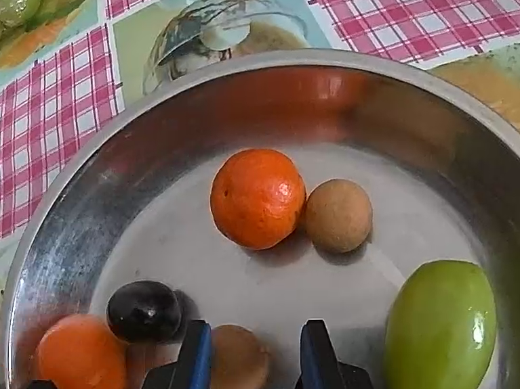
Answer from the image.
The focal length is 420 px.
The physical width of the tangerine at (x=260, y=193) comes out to thirty-four millimetres.
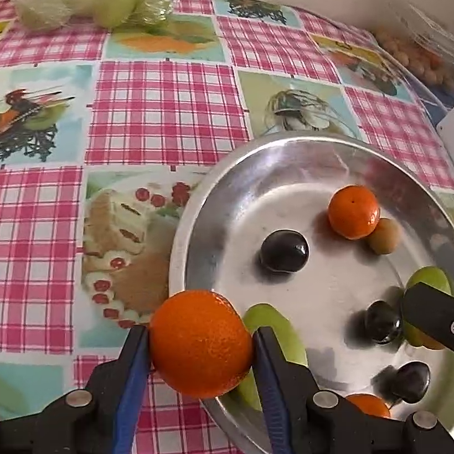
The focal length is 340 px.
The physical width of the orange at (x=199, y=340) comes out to thirty-three millimetres.
